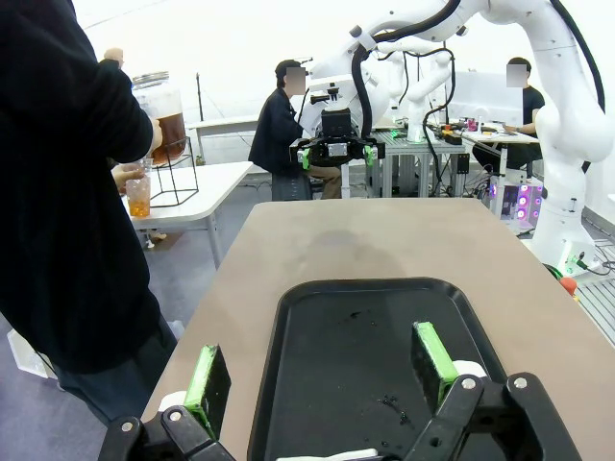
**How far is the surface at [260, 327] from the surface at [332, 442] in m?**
0.19

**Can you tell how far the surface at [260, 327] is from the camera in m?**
0.45

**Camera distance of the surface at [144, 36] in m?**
3.25

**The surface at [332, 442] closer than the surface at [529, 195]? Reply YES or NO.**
YES

